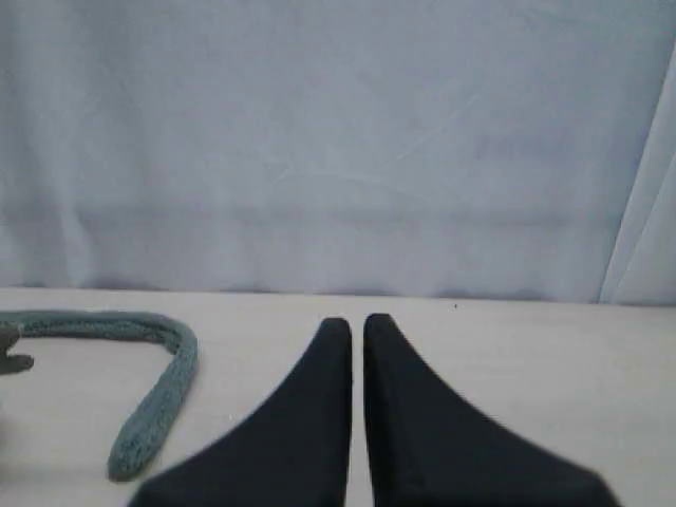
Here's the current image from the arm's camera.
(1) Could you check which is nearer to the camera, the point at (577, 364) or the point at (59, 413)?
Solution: the point at (59, 413)
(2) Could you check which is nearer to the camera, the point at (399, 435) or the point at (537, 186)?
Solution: the point at (399, 435)
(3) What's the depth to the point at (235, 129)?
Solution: 66.9 cm
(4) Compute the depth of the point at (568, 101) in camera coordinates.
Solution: 64.2 cm
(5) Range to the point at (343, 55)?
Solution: 63.4 cm
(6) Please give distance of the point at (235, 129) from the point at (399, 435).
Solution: 63.7 cm
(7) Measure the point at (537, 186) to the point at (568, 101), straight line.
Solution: 11.0 cm
